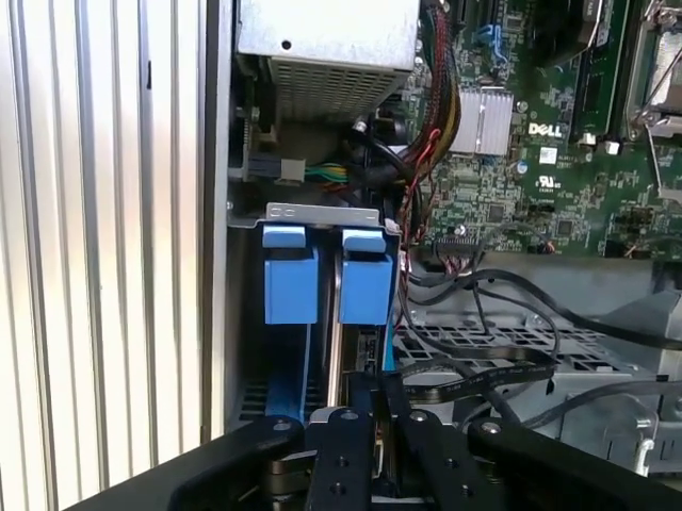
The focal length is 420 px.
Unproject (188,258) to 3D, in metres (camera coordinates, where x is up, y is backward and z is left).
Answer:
(0.002, -0.312, 0.113)

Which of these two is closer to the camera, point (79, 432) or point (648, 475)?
point (648, 475)

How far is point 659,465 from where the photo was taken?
0.274 m

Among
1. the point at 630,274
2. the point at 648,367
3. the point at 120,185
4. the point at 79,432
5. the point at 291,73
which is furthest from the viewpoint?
the point at 630,274

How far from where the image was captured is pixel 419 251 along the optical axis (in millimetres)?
316

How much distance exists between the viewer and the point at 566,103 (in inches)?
12.00

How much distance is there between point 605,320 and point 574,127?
0.142 m

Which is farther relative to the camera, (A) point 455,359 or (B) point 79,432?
(B) point 79,432

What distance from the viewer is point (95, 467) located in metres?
0.326

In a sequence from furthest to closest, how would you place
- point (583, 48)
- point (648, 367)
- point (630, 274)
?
point (630, 274) > point (648, 367) > point (583, 48)

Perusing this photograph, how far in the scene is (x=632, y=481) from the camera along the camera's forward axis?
0.249 feet

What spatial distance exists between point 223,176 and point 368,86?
0.074 metres

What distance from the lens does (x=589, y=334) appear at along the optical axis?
319 mm

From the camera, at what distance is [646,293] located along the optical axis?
35.5cm

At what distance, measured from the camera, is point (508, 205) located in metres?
0.314

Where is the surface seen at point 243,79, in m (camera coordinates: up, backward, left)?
(0.071, -0.165, 0.038)

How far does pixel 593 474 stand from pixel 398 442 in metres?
0.042

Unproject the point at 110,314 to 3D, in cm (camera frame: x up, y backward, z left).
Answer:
(-4.0, -30.9, 17.0)

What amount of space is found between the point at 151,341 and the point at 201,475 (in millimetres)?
263

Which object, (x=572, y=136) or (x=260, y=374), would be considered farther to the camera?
(x=572, y=136)

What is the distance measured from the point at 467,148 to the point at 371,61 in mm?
169

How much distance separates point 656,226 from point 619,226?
31mm

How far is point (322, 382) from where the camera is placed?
19.4 centimetres
